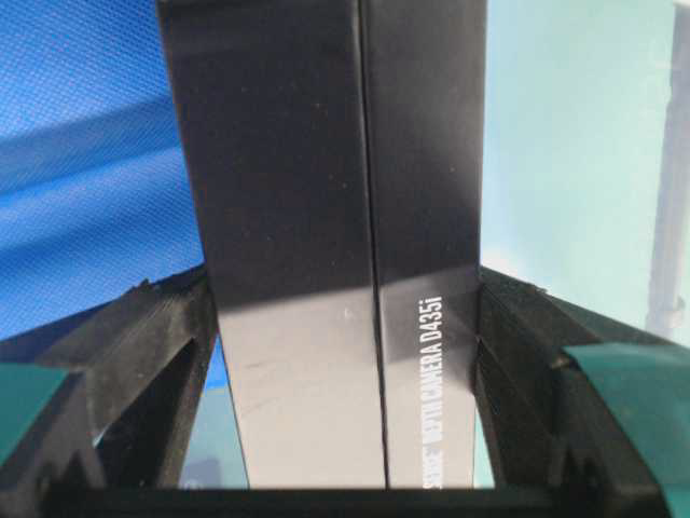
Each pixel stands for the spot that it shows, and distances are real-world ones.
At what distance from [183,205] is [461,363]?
108 mm

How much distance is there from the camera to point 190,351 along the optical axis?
0.150 m

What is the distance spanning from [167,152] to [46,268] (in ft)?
0.168

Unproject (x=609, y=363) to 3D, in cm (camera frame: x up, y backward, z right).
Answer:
(-1.5, -9.5, 3.8)

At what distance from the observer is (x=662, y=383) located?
0.090 meters

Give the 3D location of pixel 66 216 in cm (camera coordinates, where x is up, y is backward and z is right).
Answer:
(1.1, -20.5, -8.0)

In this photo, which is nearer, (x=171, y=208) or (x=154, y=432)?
(x=154, y=432)

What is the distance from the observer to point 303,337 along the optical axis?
137mm

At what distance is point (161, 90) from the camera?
0.631 feet

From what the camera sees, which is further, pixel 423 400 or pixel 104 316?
pixel 423 400

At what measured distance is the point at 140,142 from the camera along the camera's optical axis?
201mm

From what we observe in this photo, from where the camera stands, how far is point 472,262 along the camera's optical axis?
5.29 inches

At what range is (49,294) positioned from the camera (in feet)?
0.695

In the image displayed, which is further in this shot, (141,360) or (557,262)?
(557,262)

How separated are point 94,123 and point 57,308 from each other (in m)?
0.061

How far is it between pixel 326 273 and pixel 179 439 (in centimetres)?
4.6

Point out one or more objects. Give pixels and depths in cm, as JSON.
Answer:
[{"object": "box", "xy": [325, 216], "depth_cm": 12.7}]

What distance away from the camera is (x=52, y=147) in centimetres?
19.3
